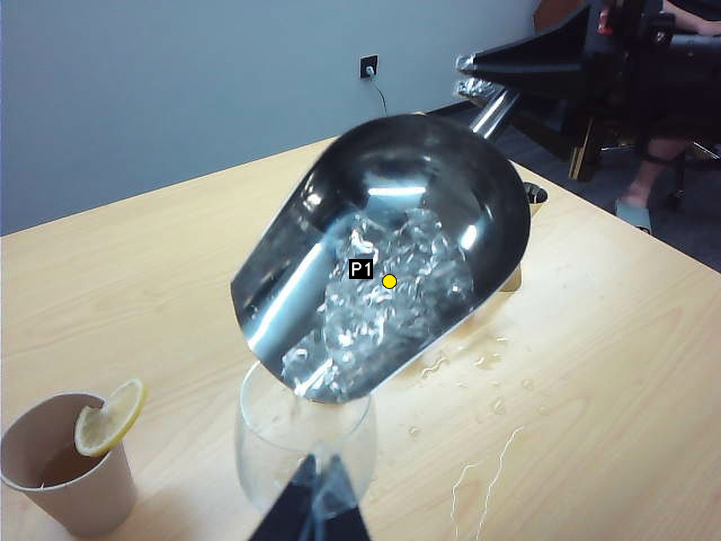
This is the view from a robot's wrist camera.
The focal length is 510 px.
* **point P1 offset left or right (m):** 0.017 right
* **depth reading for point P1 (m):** 0.258
